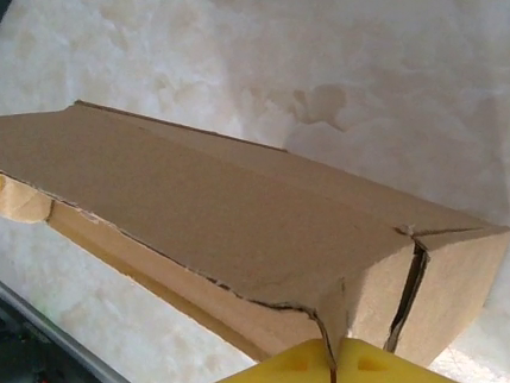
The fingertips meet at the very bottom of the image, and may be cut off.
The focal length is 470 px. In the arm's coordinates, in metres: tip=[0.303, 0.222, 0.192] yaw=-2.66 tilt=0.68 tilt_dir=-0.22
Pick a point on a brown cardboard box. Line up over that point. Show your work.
Brown cardboard box: pixel (276, 247)
Going straight down, the gripper lands at: (477, 263)
Offset right in the picture ≈ -0.012 m
Offset up in the picture ≈ 0.023 m
Picture right, in the arm's axes = (cos(yaw), sin(yaw)) = (cos(-2.66), sin(-2.66)) = (-0.886, -0.463)
Picture up, in the arm's axes = (-sin(yaw), cos(yaw)) = (0.463, -0.886)
Move = offset right × picture right + offset up × picture up = -0.012 × (-0.886, -0.463) + 0.023 × (0.463, -0.886) = (0.021, -0.015) m
Target = tip + move = (0.303, 0.222) + (0.021, -0.015) = (0.324, 0.207) m
Length of the move = √(0.021² + (-0.015)²) = 0.026 m
Lined up already (within 0.02 m)? 0.026 ≥ 0.02, so no
